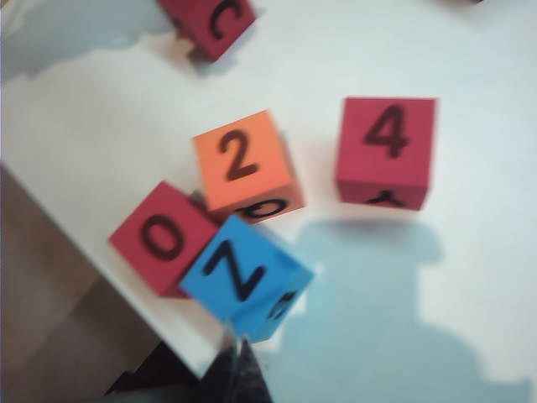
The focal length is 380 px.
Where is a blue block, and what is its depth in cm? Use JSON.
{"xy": [243, 277], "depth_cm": 20.4}
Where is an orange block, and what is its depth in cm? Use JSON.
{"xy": [250, 182], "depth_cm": 21.8}
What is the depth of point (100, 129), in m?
0.323
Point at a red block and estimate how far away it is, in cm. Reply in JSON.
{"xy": [213, 23], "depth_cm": 28.2}
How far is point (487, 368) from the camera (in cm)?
20.7
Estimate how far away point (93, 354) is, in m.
1.063
